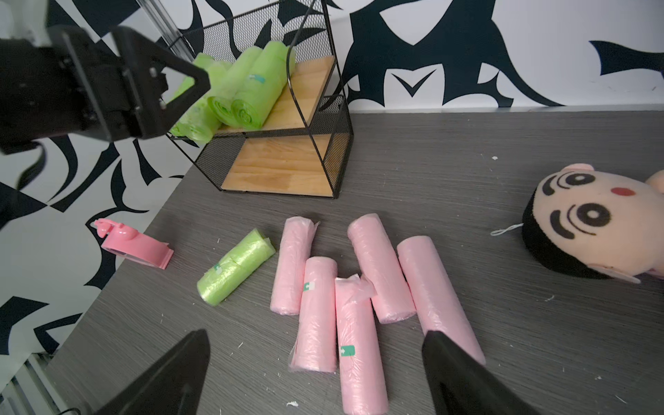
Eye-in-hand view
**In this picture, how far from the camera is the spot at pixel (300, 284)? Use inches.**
13.4

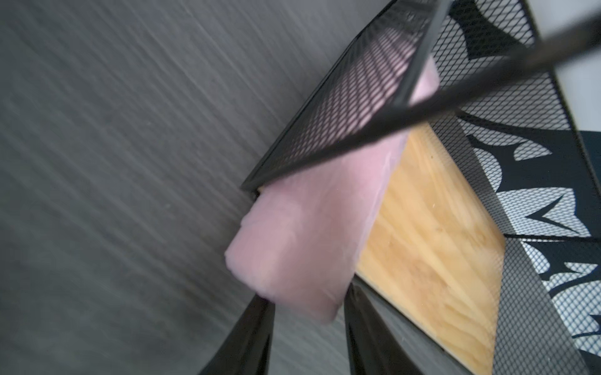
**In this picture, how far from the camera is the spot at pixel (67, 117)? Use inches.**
3.2

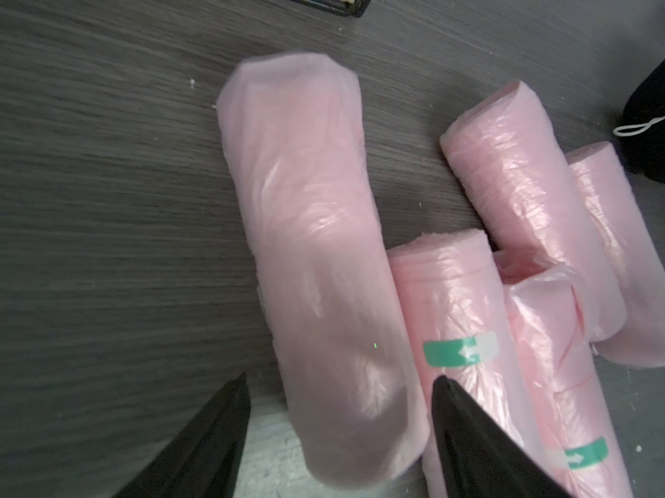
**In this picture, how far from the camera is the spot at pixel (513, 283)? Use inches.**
5.2

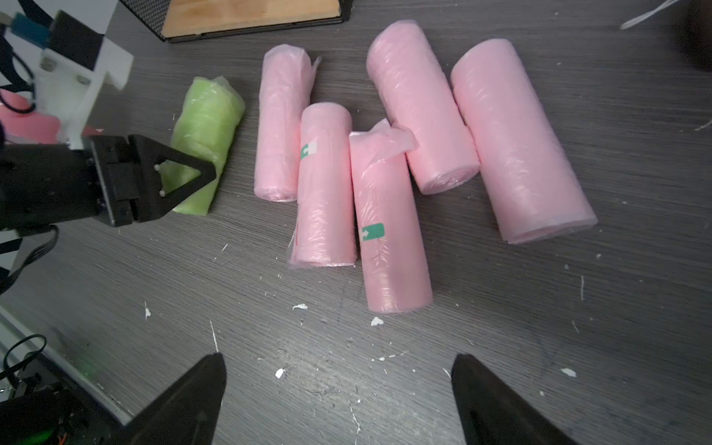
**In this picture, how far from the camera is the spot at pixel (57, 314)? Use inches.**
13.9

